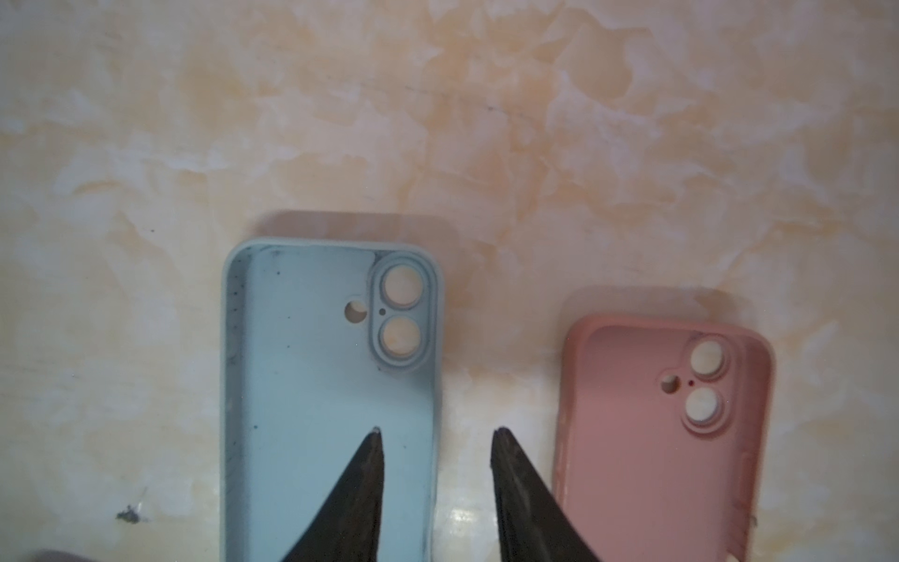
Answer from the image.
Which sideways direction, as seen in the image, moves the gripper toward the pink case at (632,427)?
right
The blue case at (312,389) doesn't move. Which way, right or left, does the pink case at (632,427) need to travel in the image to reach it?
left
